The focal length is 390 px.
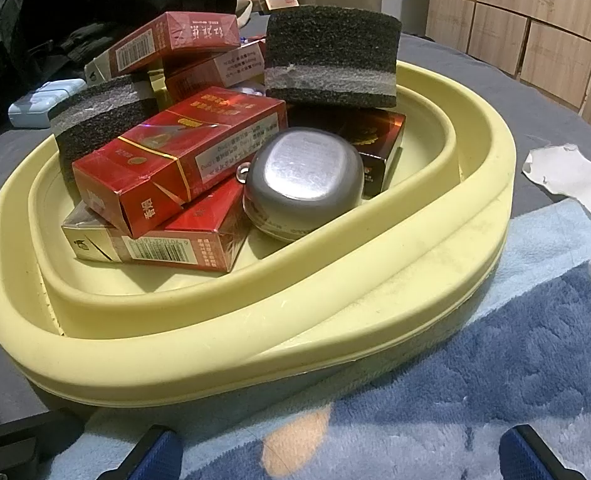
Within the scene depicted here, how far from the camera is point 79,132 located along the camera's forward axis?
0.604 ft

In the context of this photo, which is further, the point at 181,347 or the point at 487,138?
the point at 487,138

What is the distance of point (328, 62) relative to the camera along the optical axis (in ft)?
0.522

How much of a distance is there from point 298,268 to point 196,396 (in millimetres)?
48

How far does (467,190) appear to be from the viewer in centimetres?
12.4

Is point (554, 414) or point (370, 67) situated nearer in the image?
point (554, 414)

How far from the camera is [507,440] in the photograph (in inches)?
3.31

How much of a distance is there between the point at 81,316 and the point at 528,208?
198mm

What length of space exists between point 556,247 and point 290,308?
0.121 m

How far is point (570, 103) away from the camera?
1.277 metres

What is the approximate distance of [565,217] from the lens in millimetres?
151

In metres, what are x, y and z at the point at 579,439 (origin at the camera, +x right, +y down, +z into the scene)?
(0.086, 0.057, 0.082)

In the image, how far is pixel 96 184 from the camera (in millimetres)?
141

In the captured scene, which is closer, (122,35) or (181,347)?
(181,347)

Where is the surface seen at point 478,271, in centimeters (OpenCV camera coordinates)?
(5.3, 0.8, 10.4)

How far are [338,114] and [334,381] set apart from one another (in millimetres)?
137

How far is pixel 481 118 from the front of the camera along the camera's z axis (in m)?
0.172
